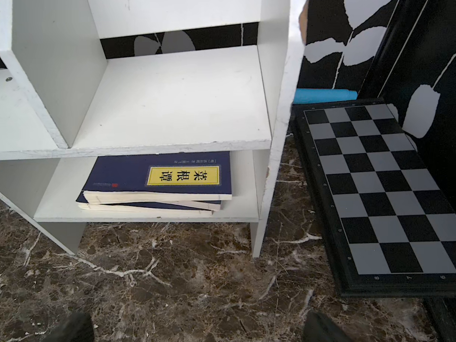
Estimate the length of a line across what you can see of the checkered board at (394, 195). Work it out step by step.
Physical size: about 34.7 cm
Endpoints: (368, 101), (422, 295)
Size in the image = sqrt((422 - 368)^2 + (295 - 101)^2) = 201 px
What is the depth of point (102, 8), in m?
0.267
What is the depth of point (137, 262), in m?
0.421
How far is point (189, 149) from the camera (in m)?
0.224
